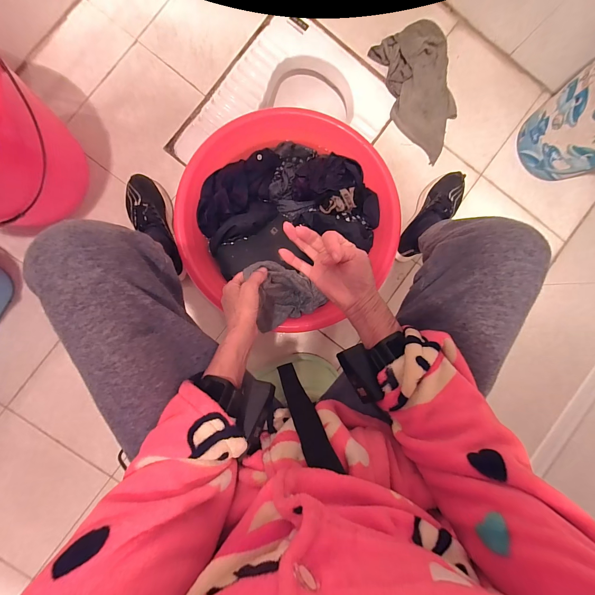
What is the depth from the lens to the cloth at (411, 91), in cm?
77.0
